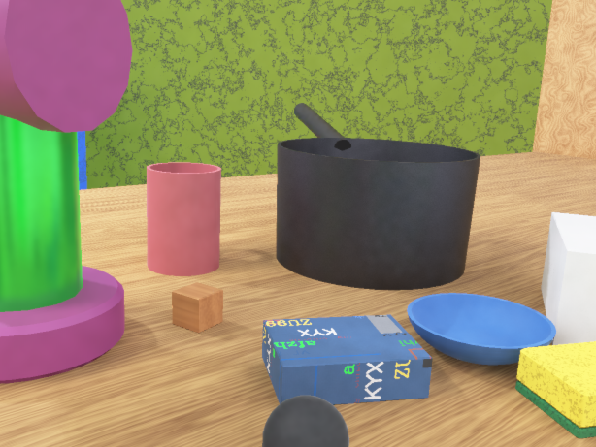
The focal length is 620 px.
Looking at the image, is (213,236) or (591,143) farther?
(591,143)

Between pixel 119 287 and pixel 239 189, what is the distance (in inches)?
22.56

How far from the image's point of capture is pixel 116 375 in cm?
37.5

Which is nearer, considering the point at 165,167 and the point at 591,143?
the point at 165,167

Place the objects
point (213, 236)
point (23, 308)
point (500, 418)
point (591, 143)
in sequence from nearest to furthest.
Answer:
point (500, 418)
point (23, 308)
point (213, 236)
point (591, 143)

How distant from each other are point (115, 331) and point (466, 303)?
0.259 m

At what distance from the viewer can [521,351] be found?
374 mm

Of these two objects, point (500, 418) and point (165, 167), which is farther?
point (165, 167)

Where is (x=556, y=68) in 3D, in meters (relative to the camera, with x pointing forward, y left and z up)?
(1.717, -0.719, 0.432)

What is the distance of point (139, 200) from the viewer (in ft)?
2.874

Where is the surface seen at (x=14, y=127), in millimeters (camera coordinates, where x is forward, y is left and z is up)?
(351, 161, 55)

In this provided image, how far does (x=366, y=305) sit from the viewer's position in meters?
0.510

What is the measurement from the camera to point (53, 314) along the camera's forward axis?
0.373 m

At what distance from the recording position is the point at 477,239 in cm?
74.7

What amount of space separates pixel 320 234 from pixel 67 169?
0.241 metres

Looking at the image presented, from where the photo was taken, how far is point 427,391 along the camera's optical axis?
1.194 ft

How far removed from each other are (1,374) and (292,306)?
22.1 centimetres

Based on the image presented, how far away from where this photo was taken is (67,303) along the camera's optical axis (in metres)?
0.392

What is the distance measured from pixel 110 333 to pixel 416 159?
41.9cm

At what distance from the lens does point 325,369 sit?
13.61 inches

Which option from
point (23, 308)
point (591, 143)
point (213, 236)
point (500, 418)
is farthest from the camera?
point (591, 143)

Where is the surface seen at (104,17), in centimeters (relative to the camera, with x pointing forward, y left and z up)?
(37.1, 11.6, 12.3)

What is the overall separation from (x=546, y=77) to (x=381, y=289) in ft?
4.680
